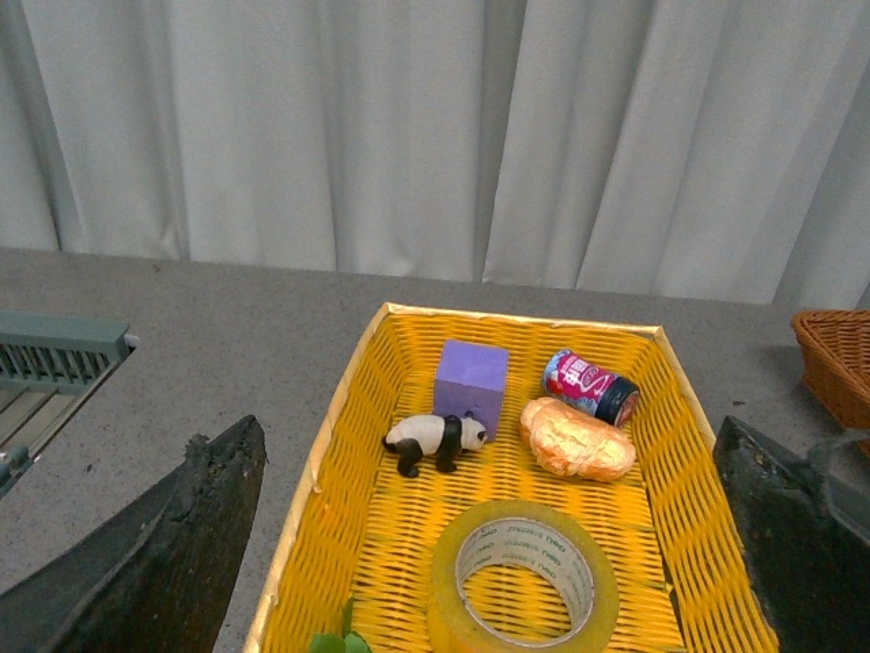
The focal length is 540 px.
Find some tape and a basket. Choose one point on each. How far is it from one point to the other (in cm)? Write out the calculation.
Tape: at (524, 533), depth ≈ 36.2 cm
Basket: at (832, 336), depth ≈ 58.2 cm
Difference in the image plane ≈ 39.4 cm
Depth difference = 58.2 - 36.2 = 22.0 cm
Distance = √(difference in the image plane² + depth difference²) = √(39.4² + 22.0²) = 45.1 cm
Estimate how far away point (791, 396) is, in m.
0.567
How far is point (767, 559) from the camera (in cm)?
8.6
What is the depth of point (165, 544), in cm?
6.8
